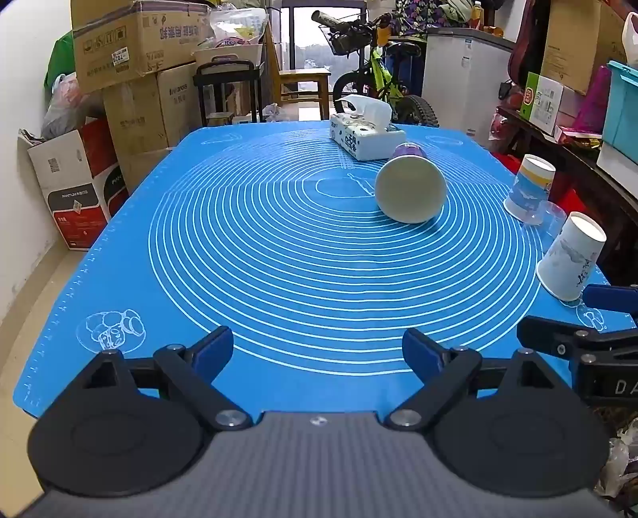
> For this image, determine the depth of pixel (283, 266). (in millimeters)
About 276 mm.
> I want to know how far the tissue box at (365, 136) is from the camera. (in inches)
Its depth is about 17.0 in.
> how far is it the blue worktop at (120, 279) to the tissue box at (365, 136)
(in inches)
They're about 15.4 in apart.
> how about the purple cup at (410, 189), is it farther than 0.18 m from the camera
Yes.
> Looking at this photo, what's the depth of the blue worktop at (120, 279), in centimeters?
Depth: 25.8 cm.
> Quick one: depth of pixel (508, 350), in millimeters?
Roughly 199 mm.
